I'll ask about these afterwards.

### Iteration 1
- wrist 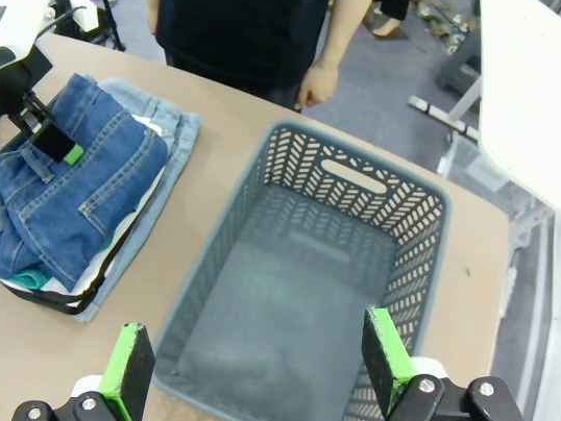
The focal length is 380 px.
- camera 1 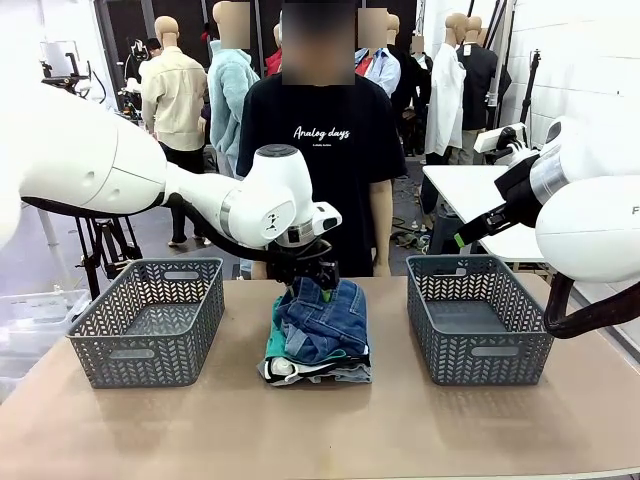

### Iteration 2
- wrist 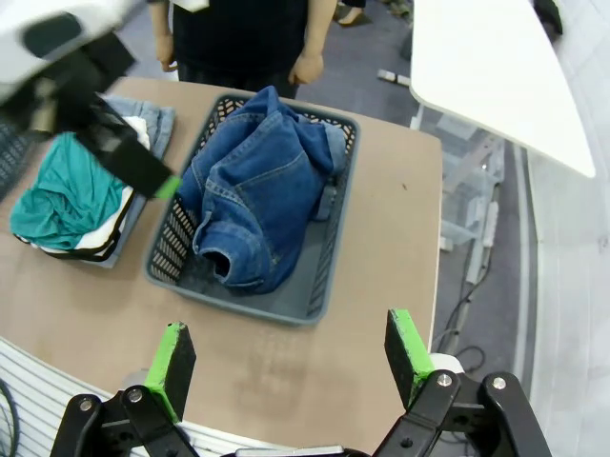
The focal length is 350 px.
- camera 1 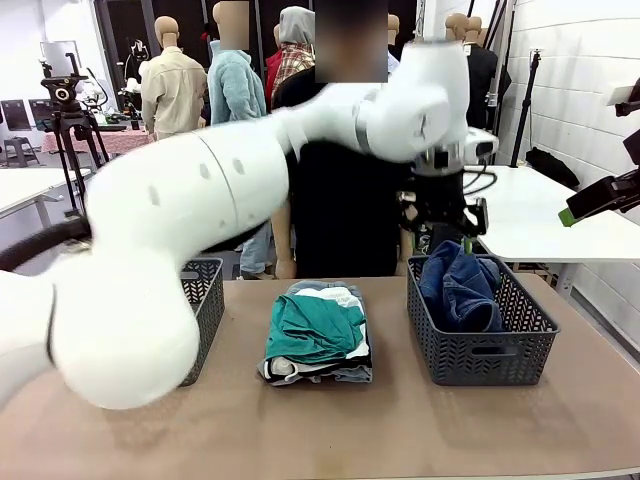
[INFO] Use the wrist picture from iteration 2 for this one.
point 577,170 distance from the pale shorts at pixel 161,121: 997 mm
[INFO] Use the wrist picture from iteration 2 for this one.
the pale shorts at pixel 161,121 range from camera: 576 mm
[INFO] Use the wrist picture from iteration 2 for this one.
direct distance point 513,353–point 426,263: 1274 mm
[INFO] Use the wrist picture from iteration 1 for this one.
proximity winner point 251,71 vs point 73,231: point 73,231
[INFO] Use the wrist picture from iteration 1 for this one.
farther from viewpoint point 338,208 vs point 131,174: point 338,208
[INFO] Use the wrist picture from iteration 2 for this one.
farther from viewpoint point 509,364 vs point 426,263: point 509,364
